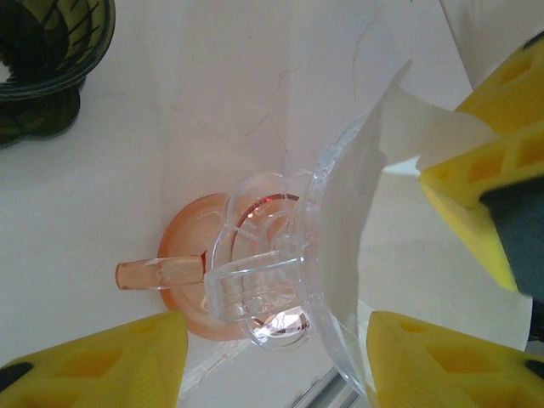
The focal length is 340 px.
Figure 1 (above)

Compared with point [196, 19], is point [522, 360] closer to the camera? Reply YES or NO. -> YES
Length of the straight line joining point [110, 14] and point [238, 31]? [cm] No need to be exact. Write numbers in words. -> seventeen centimetres
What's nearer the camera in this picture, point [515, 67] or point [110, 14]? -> point [515, 67]
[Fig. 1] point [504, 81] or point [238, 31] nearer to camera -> point [504, 81]
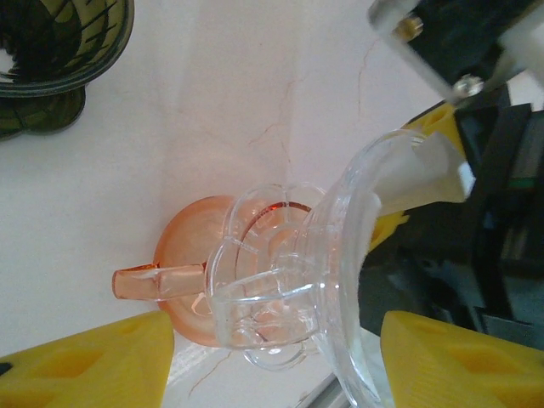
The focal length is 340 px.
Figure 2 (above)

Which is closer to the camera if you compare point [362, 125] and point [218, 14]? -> point [218, 14]
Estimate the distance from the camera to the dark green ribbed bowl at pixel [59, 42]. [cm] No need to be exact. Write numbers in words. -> eighteen centimetres
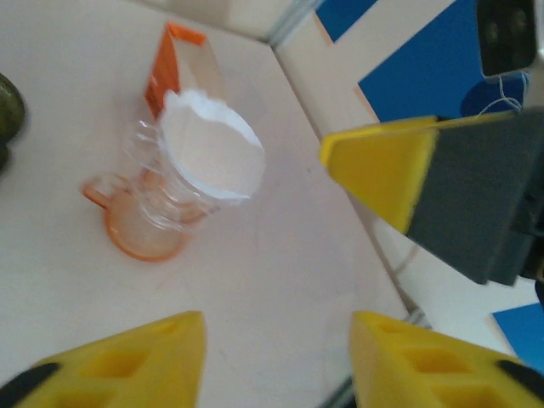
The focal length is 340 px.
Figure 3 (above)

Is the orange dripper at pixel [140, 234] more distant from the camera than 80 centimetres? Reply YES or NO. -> NO
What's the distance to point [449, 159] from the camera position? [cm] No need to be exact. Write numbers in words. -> eleven centimetres
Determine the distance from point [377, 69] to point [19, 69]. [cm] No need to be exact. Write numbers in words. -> sixty-three centimetres
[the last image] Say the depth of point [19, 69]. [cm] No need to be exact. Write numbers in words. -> thirty-nine centimetres
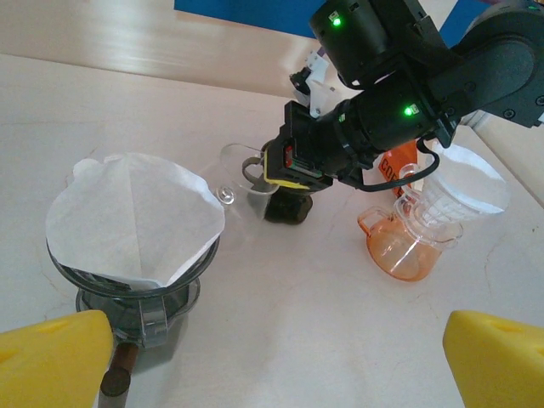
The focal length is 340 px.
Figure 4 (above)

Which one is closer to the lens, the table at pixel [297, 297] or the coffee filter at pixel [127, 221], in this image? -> the coffee filter
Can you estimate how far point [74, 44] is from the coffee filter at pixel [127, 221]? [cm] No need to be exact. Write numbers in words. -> fifty-two centimetres
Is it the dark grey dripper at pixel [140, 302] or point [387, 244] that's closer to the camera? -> the dark grey dripper at pixel [140, 302]
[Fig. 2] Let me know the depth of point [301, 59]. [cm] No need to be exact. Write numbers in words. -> thirty-four centimetres
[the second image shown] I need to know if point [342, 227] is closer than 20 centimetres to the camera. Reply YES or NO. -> YES
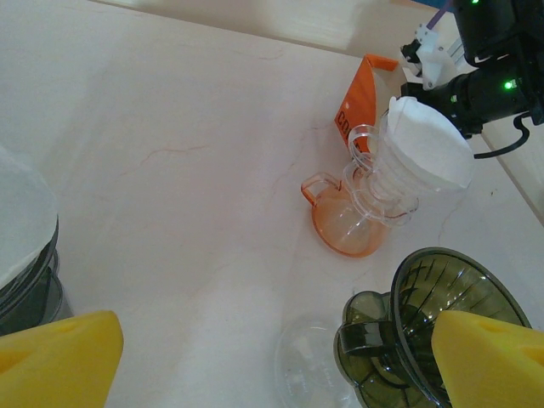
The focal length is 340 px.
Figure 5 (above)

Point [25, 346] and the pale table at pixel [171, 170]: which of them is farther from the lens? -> the pale table at pixel [171, 170]
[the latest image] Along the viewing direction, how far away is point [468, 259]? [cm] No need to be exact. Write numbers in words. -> twenty-three centimetres
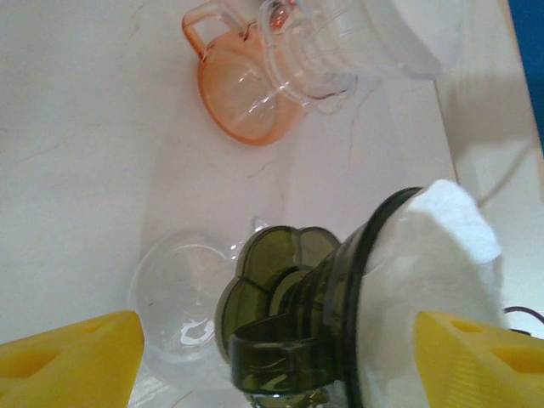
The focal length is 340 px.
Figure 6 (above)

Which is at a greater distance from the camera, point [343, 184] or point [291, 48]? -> point [343, 184]
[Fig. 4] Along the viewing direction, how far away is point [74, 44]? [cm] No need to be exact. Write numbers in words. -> fifty-seven centimetres
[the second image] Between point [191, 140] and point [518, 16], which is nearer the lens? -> point [518, 16]
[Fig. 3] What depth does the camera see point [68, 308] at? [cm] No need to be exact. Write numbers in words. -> thirty-one centimetres
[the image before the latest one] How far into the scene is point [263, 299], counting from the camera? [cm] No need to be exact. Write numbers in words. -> thirty-six centimetres
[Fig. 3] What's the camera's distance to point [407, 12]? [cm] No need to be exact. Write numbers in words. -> sixty-six centimetres
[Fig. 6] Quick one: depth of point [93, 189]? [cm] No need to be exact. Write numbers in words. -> twenty-two centimetres
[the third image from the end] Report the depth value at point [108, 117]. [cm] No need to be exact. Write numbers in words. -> fifty-three centimetres
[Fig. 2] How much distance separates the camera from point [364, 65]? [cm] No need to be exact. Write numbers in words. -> forty centimetres
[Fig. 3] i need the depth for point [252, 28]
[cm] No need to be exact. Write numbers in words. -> seventy-nine centimetres
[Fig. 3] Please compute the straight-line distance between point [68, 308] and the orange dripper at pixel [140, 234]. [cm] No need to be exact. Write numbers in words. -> ten centimetres
